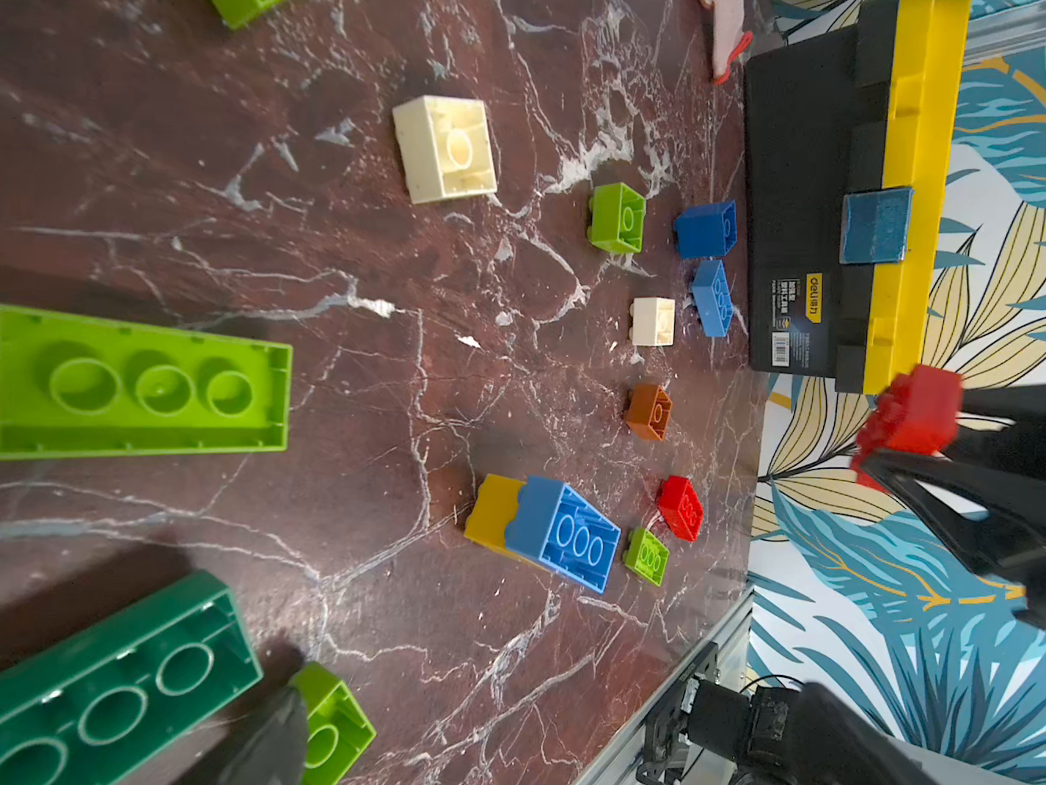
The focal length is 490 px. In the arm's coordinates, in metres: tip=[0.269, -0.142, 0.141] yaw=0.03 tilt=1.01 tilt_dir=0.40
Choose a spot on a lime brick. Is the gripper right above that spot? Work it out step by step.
Lime brick: pixel (141, 381)
Spot straight below the gripper: (241, 553)
Gap right in the picture ≈ -0.024 m
Gap up in the picture ≈ 0.056 m
Picture right, in the arm's axes = (cos(yaw), sin(yaw)) = (cos(0.03), sin(0.03)) = (1.000, 0.030)
Picture up, in the arm's axes = (-sin(yaw), cos(yaw)) = (-0.030, 1.000)
Move = gap right × picture right + gap up × picture up = -0.024 × (1.000, 0.030) + 0.056 × (-0.030, 1.000) = (-0.026, 0.055) m
New position = tip + move = (0.269, -0.142) + (-0.026, 0.055) = (0.243, -0.087) m
Length of the move = √((-0.026)² + 0.055²) = 0.061 m
Lined up (within 0.02 m)? 0.061 ≥ 0.02, so no
